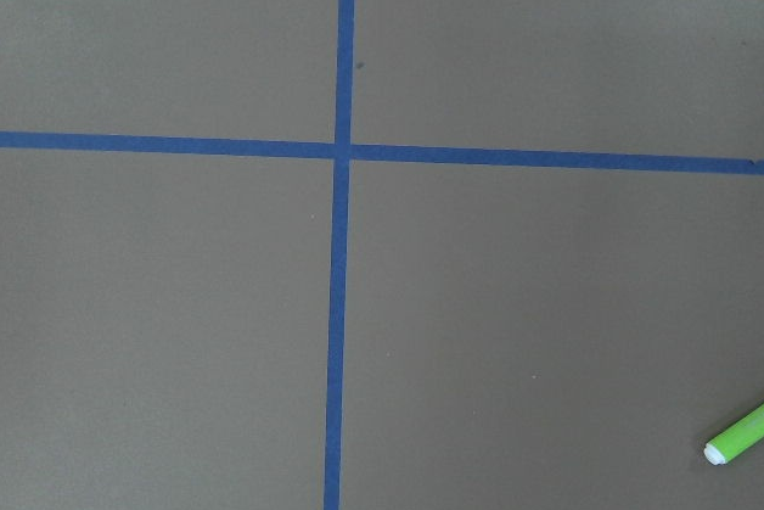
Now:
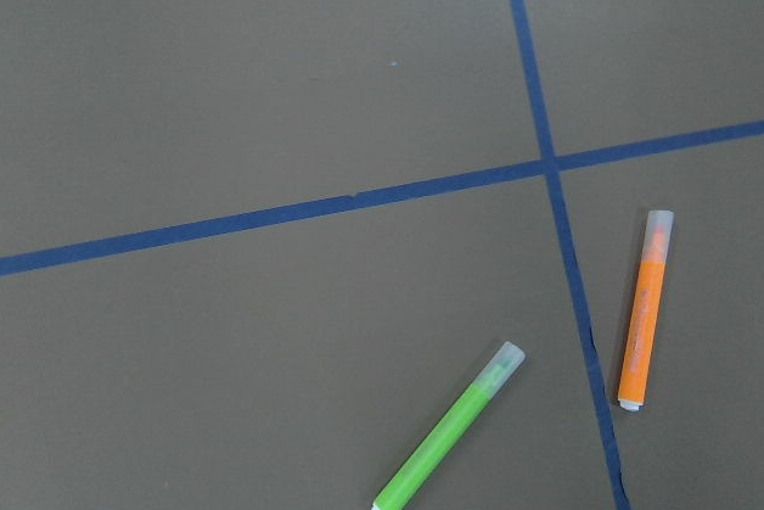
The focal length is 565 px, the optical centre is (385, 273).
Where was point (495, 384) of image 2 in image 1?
out of view
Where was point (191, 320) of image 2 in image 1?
[583, 243]
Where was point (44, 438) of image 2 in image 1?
[441, 315]
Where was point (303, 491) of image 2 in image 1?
[645, 418]
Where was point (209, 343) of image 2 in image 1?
[594, 267]
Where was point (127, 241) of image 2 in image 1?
[545, 159]
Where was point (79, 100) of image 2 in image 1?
[532, 23]
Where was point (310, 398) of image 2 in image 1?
[670, 338]
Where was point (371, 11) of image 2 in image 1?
out of view
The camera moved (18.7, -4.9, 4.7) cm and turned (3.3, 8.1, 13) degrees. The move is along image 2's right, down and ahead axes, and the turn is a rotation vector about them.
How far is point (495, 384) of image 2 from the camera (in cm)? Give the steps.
In image 1: out of view, so can't triangulate
Estimated depth ~ 35.1 cm
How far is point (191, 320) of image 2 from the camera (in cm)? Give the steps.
In image 1: (583, 243)
Lens distortion: small
Without the rotation = (583, 243) rotated by (-3.3, -8.1, -13) degrees = (490, 243)
Disparity in x = 490 - 191 = 299 px
Pixels from centre = 490 - 385 = 105 px
Depth = (focal length * move right - pixels from centre * move ahead) / disparity = (565 * 18.7 - 105 * 4.7) / 299 = (10565.5 - 493.5) / 299 = 10072 / 299 = 33.7 cm
